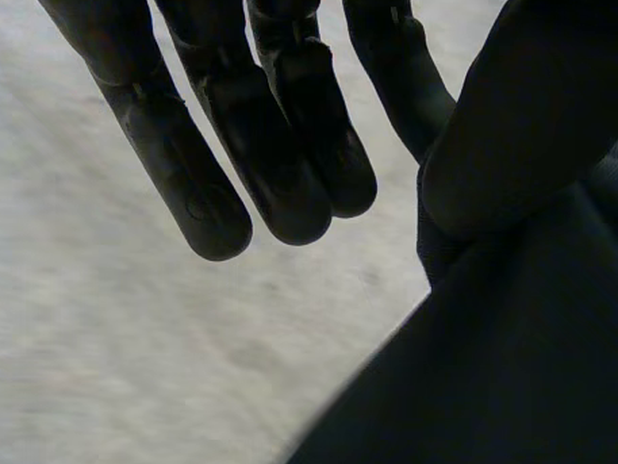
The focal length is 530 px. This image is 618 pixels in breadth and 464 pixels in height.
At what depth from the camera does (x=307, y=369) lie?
0.627 metres

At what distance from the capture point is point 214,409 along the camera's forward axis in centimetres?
57.9

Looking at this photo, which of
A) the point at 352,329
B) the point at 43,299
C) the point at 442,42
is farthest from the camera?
the point at 442,42

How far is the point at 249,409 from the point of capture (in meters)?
0.594

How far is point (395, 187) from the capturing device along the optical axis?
0.722m

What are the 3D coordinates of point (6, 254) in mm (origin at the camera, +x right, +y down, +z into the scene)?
(-288, 22, 533)

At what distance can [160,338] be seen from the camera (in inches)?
22.50

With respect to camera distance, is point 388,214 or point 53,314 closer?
point 53,314

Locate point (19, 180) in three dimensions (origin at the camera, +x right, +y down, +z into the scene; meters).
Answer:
(-0.283, -0.050, 0.549)

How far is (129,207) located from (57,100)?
13.0 centimetres

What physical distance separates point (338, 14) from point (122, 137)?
1.122 feet

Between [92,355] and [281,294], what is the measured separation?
0.209 m

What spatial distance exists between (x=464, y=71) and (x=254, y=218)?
16.66 inches

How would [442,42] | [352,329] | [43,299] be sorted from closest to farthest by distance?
[43,299], [352,329], [442,42]

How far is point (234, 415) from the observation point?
586 mm

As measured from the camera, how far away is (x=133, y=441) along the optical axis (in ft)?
1.786

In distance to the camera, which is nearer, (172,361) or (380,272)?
(172,361)

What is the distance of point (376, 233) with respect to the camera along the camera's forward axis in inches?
27.46

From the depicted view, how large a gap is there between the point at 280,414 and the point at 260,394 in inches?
1.35

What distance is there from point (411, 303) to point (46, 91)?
1.601 feet

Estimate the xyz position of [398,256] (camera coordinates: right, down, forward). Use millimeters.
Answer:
(120, 33, 704)

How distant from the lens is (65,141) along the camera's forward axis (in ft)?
1.877
